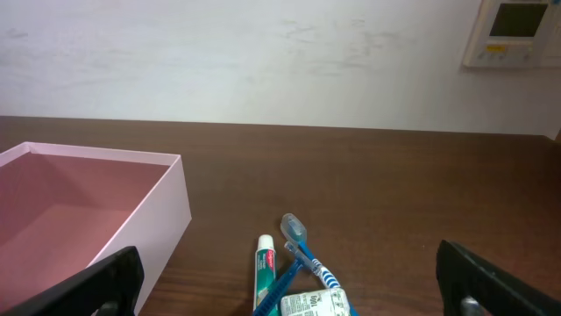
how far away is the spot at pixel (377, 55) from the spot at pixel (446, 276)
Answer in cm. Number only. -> 54.6
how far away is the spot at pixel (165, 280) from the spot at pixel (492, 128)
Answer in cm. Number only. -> 70.2
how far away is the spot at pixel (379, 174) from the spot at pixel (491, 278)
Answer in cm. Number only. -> 41.8
